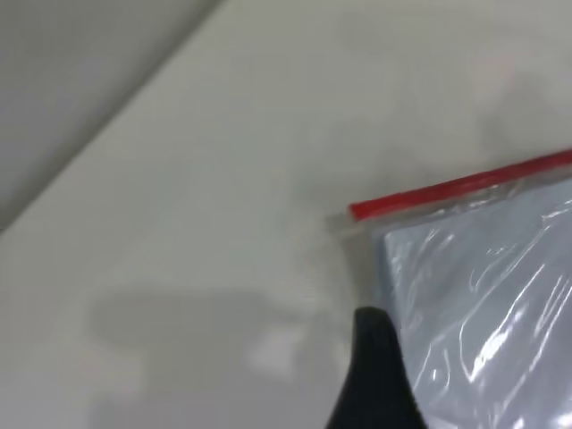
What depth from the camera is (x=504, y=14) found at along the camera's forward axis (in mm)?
387

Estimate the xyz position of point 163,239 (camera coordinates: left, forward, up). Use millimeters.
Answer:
(76, 324, -11)

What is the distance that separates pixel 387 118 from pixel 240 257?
0.435 feet

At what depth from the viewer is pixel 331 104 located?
0.356 metres

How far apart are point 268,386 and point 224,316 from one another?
47 mm

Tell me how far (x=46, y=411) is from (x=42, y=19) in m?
0.204

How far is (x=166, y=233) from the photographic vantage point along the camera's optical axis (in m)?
0.325

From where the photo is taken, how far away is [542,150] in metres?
0.370

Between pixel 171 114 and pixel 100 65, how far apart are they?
0.049m

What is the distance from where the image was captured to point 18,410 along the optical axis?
0.297m

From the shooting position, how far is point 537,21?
15.35 inches

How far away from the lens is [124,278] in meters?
0.317

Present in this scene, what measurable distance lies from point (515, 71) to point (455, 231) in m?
0.126

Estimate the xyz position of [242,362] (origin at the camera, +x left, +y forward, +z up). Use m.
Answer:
(0.029, 0.317, -0.082)

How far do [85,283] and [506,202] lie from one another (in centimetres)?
26.3

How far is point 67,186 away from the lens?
0.323 m

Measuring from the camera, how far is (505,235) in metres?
0.348

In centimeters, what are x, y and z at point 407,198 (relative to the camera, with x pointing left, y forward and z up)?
(-7.4, 35.0, 1.4)
